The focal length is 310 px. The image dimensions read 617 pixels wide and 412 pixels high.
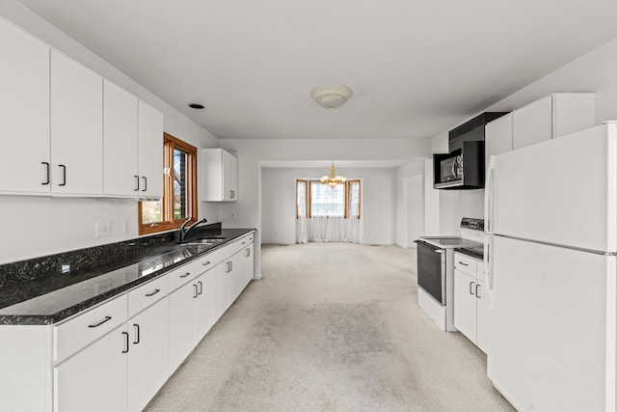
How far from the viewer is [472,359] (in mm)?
2615

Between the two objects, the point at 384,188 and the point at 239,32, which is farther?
the point at 384,188

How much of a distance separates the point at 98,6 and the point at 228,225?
3.81m

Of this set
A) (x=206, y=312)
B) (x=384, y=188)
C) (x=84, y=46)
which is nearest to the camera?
(x=84, y=46)

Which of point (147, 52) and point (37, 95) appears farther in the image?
point (147, 52)

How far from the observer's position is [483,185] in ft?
10.8

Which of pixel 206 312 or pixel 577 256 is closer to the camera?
pixel 577 256

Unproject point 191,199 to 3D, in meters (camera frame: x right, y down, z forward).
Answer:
(-1.61, -0.09, 4.22)

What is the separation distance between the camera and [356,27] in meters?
1.98

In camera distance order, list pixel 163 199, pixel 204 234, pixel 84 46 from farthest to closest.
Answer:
pixel 204 234, pixel 163 199, pixel 84 46

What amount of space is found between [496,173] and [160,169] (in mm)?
2656

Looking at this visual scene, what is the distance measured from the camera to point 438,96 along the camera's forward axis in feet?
10.7

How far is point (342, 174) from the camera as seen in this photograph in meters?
9.45

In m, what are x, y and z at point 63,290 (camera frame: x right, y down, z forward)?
(-1.20, 0.41, 1.50)

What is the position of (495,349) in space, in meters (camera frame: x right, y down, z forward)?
(1.28, 0.99, 2.10)

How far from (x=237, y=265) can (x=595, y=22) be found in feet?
12.9

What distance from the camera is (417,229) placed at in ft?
27.9

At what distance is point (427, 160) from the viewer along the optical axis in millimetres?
5336

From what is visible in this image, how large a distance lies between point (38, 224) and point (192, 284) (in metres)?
1.10

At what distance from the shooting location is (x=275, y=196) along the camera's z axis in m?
9.40

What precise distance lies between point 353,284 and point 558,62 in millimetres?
3735

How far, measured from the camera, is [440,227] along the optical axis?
192 inches

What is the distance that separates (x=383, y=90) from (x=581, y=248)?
7.18ft
